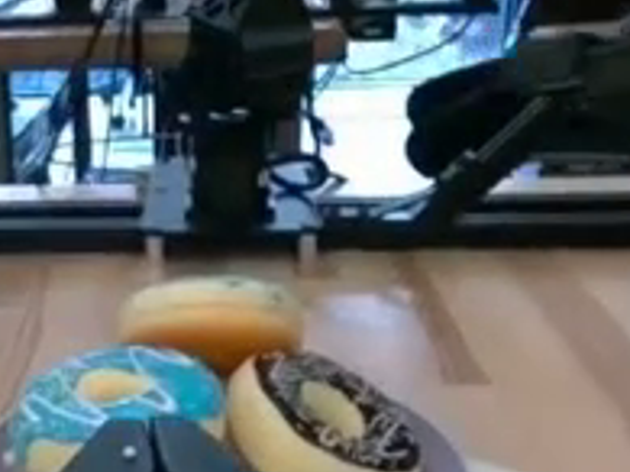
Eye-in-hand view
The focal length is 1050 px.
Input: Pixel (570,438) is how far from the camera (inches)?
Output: Looks like 20.5 inches.
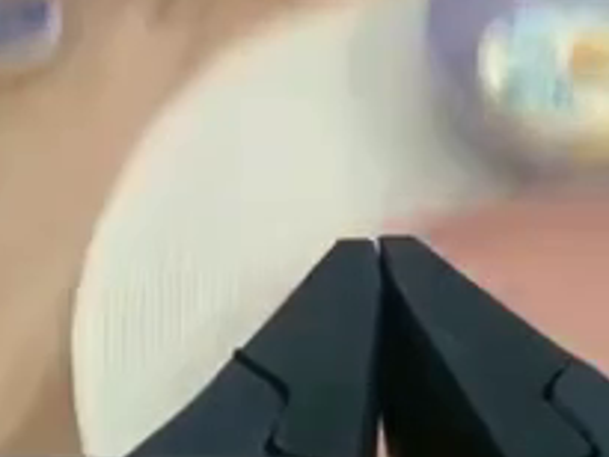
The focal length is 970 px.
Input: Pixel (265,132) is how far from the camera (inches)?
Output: Looks like 14.3 inches.
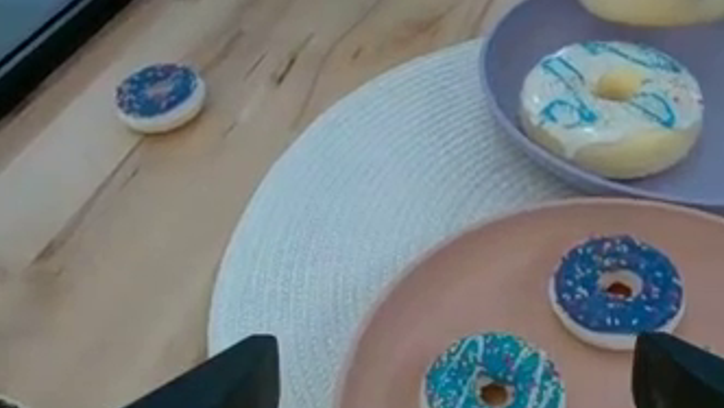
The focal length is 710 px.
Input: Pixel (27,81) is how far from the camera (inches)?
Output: Looks like 17.1 inches.
